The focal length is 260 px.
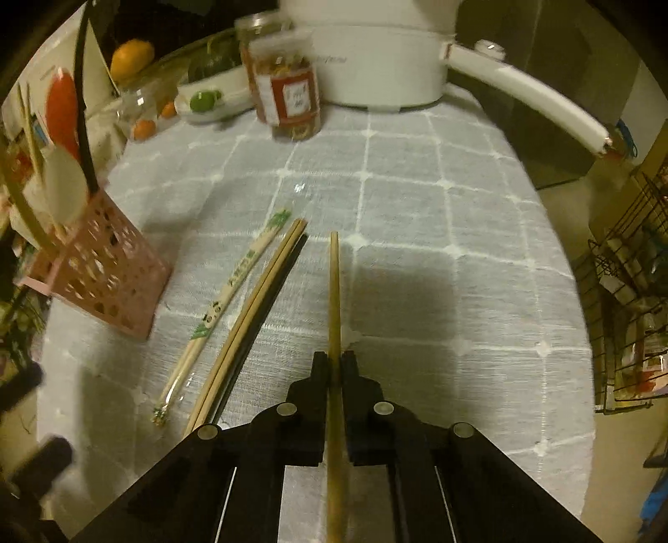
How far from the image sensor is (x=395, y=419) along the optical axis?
0.072m

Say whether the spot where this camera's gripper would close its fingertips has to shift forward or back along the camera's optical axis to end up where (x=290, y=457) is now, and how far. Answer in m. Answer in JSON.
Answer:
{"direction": "back", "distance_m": 0.064}

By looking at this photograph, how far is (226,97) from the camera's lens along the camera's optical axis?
23.0cm

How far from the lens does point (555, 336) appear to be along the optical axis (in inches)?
5.45

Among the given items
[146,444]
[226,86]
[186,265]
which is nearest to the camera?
[146,444]

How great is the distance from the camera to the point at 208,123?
10.79 inches

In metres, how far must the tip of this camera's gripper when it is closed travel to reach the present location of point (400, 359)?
0.040

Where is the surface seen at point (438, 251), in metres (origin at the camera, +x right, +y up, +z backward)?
(0.073, 0.030, -0.173)

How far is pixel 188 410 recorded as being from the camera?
5.38 inches

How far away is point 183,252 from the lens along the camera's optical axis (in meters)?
0.187

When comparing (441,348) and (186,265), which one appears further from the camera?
(186,265)

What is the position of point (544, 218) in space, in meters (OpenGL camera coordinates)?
(0.198, 0.072, -0.177)

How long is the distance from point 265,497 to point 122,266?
16.5 cm

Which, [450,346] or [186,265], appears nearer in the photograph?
[450,346]

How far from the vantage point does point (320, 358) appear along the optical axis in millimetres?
115

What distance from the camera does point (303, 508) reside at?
110 mm

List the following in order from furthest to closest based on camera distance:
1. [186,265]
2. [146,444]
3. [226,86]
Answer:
[226,86], [186,265], [146,444]

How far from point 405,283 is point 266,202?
0.130m

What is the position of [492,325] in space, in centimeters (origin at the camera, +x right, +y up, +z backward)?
(10.5, -2.1, -14.8)

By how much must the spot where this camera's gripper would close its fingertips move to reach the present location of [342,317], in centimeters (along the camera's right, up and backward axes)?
(0.3, 2.2, -2.9)

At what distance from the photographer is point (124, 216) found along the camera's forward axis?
0.400 ft

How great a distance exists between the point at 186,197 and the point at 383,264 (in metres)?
0.202

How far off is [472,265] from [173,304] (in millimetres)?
225

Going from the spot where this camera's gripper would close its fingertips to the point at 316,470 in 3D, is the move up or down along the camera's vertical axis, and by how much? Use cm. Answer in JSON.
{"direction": "down", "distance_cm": 6.3}

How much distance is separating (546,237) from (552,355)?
0.107 m

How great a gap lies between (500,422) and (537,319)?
0.261 feet

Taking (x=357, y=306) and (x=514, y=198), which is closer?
(x=357, y=306)
